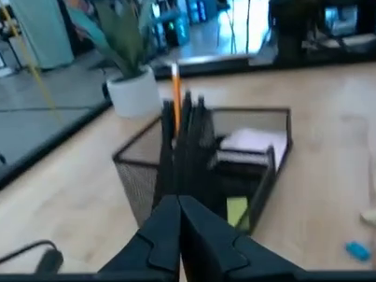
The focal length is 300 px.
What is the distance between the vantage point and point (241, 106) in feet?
1.766

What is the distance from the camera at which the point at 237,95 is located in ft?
1.915

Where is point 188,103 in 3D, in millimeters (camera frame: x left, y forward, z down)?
(1, 310, -38)

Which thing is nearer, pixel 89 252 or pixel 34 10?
pixel 89 252

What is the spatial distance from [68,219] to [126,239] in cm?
9.4

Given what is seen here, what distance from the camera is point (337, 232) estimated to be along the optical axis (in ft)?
0.889

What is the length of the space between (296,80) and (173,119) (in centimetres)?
35.4

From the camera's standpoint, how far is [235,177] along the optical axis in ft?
1.141

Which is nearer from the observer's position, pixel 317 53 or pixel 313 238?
pixel 313 238

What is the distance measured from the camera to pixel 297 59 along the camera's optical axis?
24.92 inches

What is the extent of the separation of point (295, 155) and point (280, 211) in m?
0.101

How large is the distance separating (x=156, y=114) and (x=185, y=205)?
0.507 meters

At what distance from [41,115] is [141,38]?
340.9 cm

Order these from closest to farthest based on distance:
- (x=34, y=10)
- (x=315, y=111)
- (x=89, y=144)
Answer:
1. (x=315, y=111)
2. (x=89, y=144)
3. (x=34, y=10)

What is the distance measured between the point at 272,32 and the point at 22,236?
608 millimetres

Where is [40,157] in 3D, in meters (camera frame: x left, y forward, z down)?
(0.268, 0.519, 0.029)

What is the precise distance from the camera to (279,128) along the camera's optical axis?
391 millimetres

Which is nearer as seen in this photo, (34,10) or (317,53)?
(317,53)

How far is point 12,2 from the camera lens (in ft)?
15.578

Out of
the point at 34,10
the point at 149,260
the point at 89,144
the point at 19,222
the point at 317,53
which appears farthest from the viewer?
the point at 34,10

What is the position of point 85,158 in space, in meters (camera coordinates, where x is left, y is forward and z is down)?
(0.172, 0.486, 0.029)

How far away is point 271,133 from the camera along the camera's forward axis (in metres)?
0.398

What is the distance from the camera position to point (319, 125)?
1.415 ft
